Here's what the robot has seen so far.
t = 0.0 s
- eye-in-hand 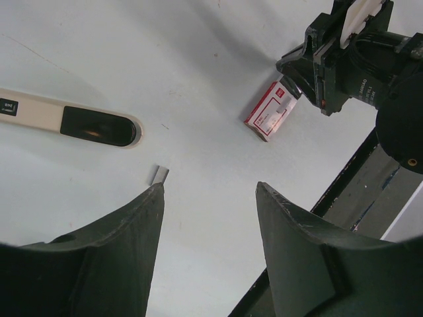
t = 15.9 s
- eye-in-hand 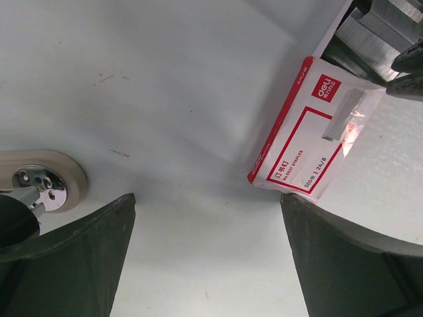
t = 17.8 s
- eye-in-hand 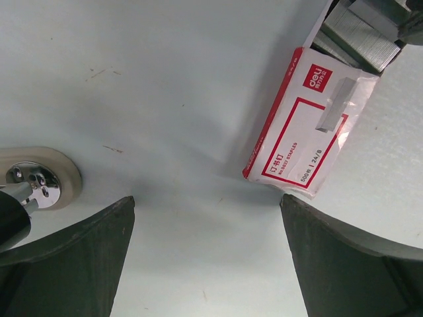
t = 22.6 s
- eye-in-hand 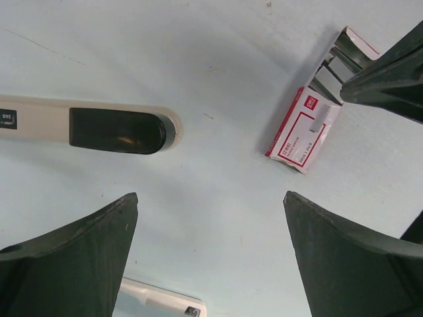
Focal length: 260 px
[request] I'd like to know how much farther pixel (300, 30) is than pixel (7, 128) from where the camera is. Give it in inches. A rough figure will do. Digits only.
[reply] 2
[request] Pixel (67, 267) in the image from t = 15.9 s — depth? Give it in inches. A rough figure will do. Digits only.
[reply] 3
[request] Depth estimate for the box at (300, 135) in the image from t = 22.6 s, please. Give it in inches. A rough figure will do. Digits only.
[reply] 9
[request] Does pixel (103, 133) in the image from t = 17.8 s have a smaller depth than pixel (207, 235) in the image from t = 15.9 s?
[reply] Yes.
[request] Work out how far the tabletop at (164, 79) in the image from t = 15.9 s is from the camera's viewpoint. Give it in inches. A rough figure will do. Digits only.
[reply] 5
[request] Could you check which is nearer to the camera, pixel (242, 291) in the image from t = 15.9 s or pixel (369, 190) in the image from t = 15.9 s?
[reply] pixel (369, 190) in the image from t = 15.9 s
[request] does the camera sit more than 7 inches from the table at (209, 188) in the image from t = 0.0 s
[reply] Yes.
